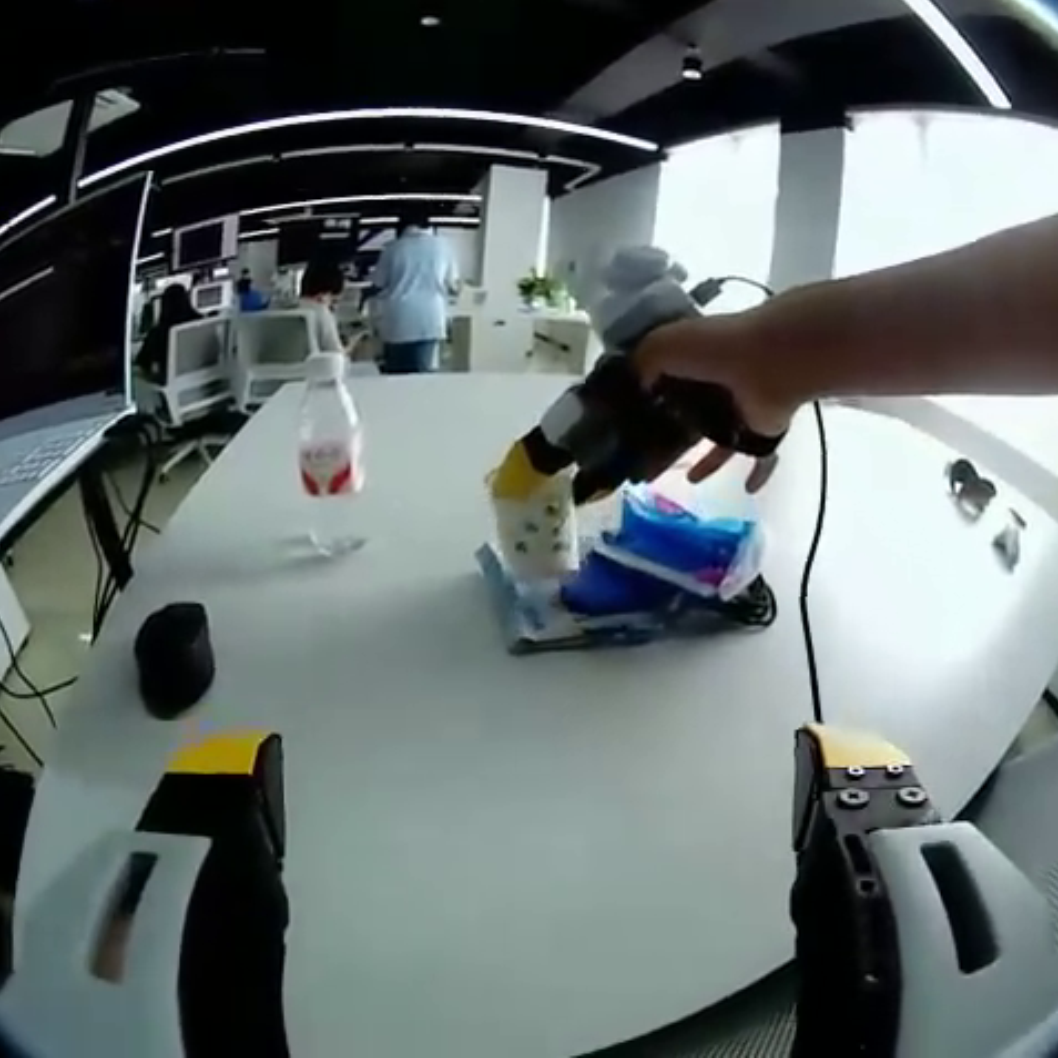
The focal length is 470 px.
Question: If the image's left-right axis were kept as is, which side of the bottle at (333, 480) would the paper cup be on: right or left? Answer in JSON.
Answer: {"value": "right"}

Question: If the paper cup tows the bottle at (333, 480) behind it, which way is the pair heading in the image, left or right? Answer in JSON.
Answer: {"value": "right"}

